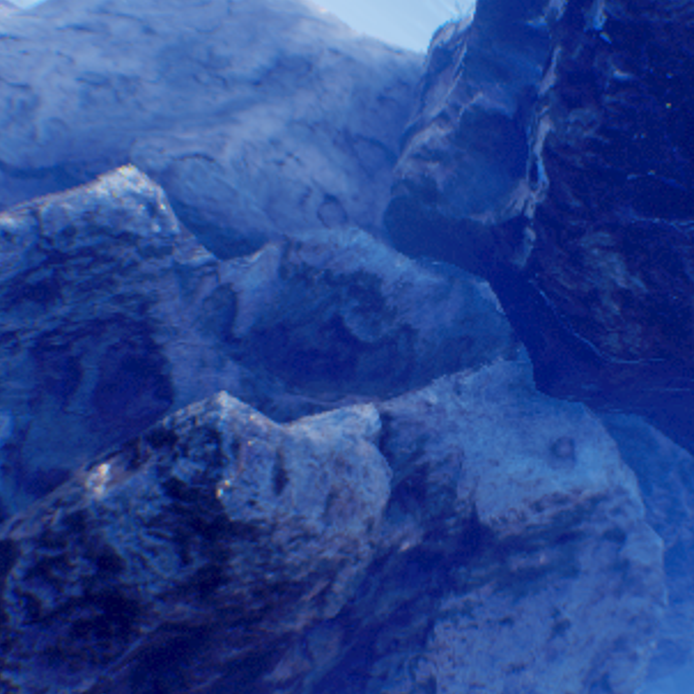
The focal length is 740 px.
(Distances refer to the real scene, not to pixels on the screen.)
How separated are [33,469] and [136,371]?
89 cm

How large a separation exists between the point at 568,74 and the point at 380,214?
2772 millimetres

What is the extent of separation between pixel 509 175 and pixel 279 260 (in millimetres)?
2333

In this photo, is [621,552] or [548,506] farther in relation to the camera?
[621,552]

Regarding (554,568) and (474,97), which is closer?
(554,568)

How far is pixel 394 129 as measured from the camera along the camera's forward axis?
7.59m

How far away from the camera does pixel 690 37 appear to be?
410 centimetres

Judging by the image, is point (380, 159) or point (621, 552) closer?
point (621, 552)

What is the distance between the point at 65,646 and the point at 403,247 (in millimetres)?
4369

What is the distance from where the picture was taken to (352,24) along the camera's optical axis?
6160cm

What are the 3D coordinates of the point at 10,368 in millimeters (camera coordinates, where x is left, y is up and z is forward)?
(2004, -137, 4984)

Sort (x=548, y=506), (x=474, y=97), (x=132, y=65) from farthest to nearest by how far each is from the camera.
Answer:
(x=132, y=65)
(x=474, y=97)
(x=548, y=506)

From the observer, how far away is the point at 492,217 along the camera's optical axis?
6037 millimetres

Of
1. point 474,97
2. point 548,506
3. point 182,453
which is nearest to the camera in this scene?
point 182,453

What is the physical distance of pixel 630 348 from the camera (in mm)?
5034

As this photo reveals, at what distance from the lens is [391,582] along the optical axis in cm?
548

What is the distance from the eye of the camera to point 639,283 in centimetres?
482

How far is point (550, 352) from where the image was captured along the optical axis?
5.85 meters

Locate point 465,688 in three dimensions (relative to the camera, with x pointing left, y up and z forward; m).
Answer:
(-0.94, -2.65, 5.61)

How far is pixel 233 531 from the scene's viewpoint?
384 cm

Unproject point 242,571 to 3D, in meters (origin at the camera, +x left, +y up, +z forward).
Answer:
(0.51, -1.16, 3.97)

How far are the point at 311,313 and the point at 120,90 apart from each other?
306cm

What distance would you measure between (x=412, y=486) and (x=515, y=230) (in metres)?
2.21
